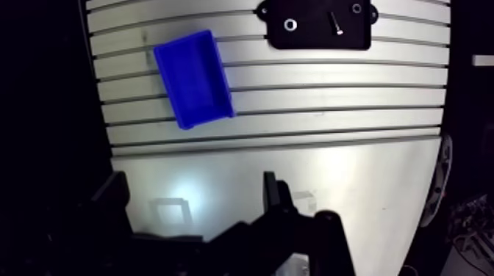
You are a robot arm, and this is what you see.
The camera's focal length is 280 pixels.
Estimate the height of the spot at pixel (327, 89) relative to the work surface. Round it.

About 0.00 m.

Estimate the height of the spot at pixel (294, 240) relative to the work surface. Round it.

About 0.45 m.

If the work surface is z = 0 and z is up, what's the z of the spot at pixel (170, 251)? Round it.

About 0.47 m.

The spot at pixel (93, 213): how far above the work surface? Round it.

About 0.44 m.

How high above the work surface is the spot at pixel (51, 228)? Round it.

About 0.46 m.

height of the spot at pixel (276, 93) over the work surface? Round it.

About 0.00 m.

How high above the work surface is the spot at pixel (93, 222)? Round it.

About 0.45 m.

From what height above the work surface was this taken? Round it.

About 0.54 m.

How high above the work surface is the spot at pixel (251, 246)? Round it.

About 0.47 m.

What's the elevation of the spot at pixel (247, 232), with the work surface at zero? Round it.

About 0.46 m.

